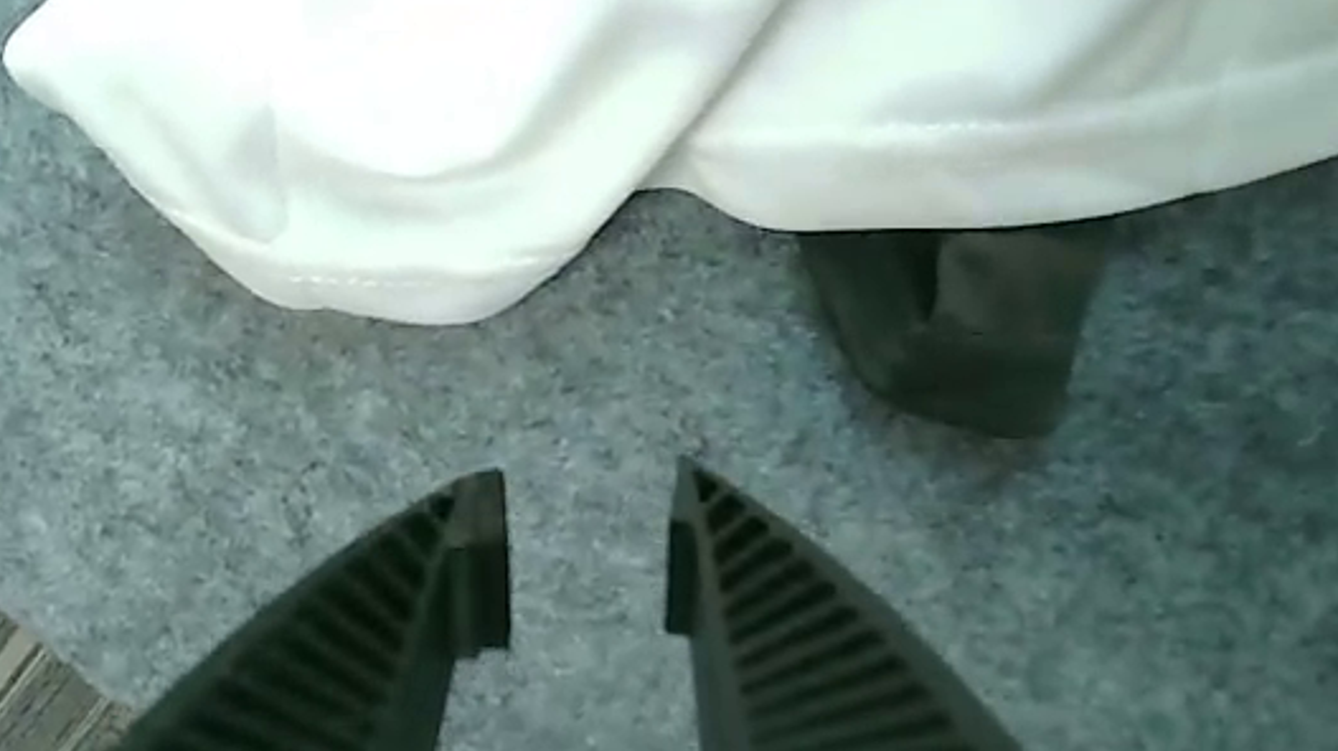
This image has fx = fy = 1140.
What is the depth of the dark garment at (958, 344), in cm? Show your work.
Physical size ~ 3.2 cm
Edges: (954, 235), (962, 428)
Size in pixels = sqrt((962 - 954)**2 + (428 - 235)**2) = 193 px
Depth = focal length * physical size / size in pixels = 1140 * 3.2 / 193 = 18.9 cm
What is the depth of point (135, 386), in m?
0.221
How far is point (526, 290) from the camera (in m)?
0.196
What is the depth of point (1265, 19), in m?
0.166
